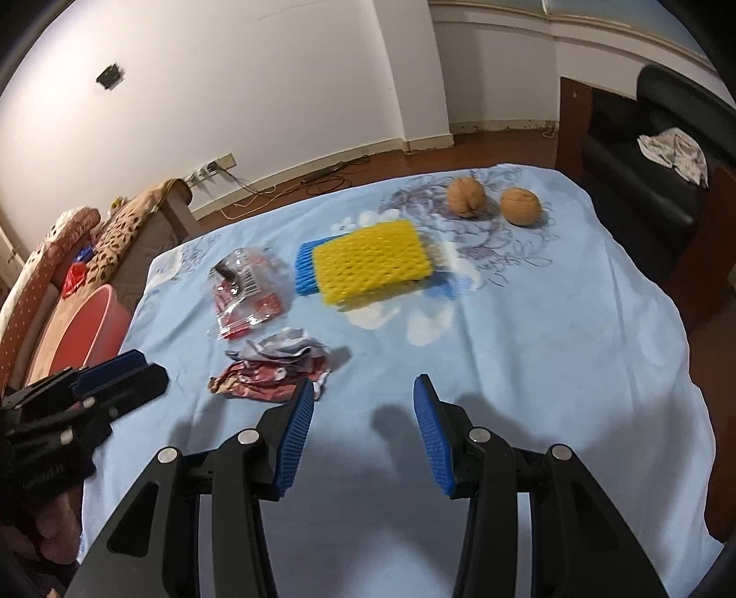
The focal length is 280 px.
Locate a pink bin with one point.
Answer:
[94, 331]

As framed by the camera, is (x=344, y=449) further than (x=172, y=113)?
No

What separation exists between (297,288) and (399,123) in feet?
5.150

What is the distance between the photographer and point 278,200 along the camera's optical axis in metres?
1.429

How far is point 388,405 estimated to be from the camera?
6.04 inches

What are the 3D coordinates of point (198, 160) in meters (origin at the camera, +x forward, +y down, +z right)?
(1.322, -0.926, -1.020)

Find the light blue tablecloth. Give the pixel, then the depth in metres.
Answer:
(528, 331), 0.156 metres

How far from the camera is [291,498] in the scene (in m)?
0.130

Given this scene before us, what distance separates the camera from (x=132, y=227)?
56.9 cm

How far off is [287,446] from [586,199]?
324mm

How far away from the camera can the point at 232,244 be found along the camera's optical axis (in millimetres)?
286

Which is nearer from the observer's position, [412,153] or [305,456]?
[305,456]

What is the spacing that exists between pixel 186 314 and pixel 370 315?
189 millimetres

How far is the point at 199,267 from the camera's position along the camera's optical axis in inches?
11.21

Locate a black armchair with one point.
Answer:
(653, 151)

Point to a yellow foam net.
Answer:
[372,262]

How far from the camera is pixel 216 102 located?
1.085 metres

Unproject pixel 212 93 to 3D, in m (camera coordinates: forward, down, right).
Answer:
(1.031, -1.204, -0.842)

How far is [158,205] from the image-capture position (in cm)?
68.6

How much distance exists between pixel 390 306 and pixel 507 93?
2068 millimetres

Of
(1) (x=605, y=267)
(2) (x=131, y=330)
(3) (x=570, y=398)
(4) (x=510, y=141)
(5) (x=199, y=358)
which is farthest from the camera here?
(4) (x=510, y=141)
